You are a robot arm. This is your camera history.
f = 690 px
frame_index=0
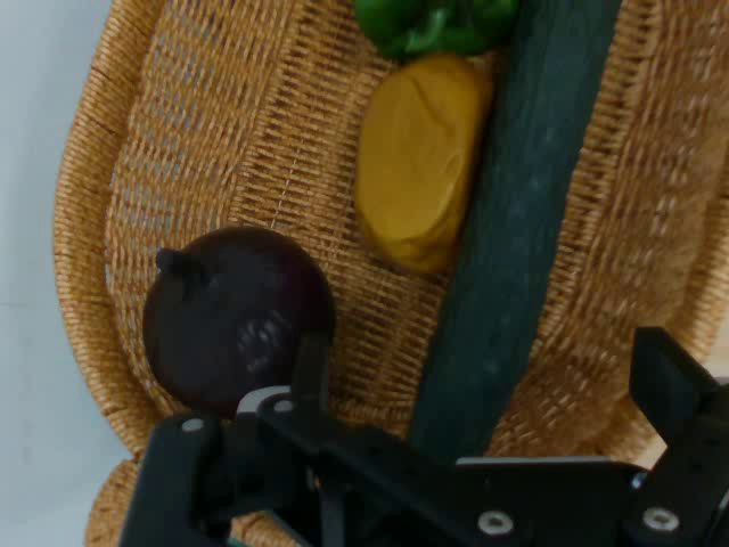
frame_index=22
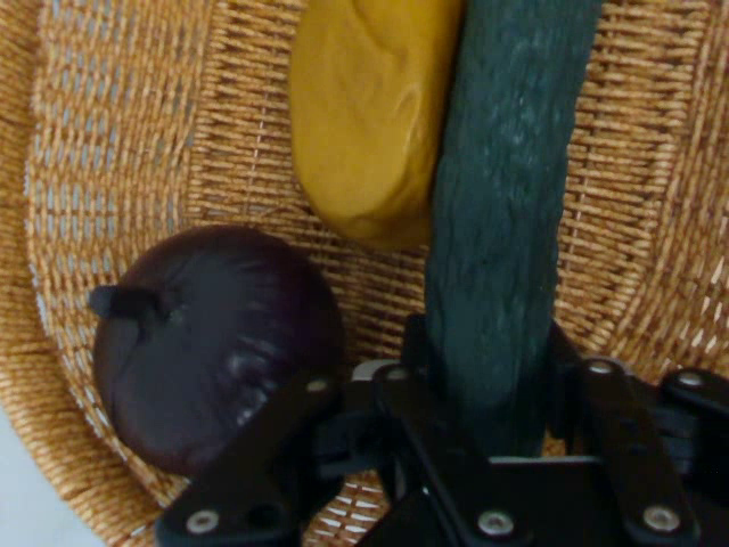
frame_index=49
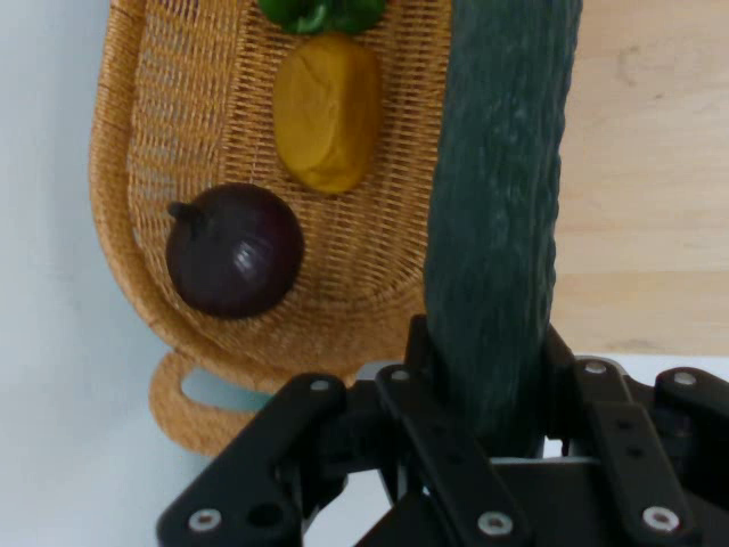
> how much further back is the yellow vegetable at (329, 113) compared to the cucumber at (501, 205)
22.5 cm
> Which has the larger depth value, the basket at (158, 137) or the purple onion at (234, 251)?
The basket
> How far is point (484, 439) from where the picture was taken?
16.0 cm
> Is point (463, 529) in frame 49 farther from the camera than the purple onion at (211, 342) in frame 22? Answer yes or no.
No
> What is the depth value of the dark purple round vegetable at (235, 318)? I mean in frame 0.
26.6 cm
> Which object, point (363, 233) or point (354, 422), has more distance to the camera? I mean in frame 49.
Point (363, 233)
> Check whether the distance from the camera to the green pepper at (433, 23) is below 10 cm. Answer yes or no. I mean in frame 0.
No
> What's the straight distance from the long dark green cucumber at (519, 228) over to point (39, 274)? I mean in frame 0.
27.6 cm
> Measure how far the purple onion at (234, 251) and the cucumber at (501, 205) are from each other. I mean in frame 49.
24.8 cm
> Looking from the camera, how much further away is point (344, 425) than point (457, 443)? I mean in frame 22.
2.7 cm
